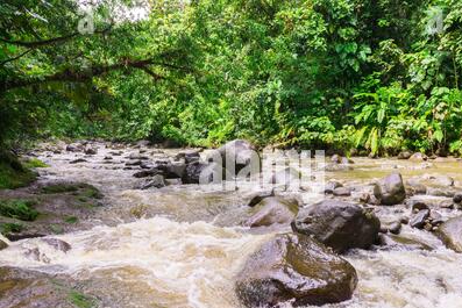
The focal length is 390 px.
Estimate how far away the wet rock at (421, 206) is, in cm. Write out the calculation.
Opposite edges: (411, 206), (428, 206)
Actual size ≈ 28.0 cm
Size in pixels = 428 - 411 = 17 px
Depth = focal length * actual size / size in pixels = 390 * 28.0 / 17 = 642.4 cm
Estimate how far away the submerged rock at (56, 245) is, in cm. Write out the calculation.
Opposite edges: (42, 237), (70, 249)
Actual size ≈ 35.9 cm
Size in pixels = sqrt((70 - 42)^2 + (249 - 237)^2) = 30 px
Depth = focal length * actual size / size in pixels = 390 * 35.9 / 30 = 466.7 cm
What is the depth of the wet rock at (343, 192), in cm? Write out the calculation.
Opposite edges: (333, 191), (351, 191)
Actual size ≈ 35.8 cm
Size in pixels = 351 - 333 = 18 px
Depth = focal length * actual size / size in pixels = 390 * 35.8 / 18 = 775.7 cm
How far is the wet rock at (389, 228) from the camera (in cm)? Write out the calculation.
Opposite edges: (380, 226), (401, 227)
Actual size ≈ 29.0 cm
Size in pixels = sqrt((401 - 380)^2 + (227 - 226)^2) = 21 px
Depth = focal length * actual size / size in pixels = 390 * 29.0 / 21 = 538.6 cm
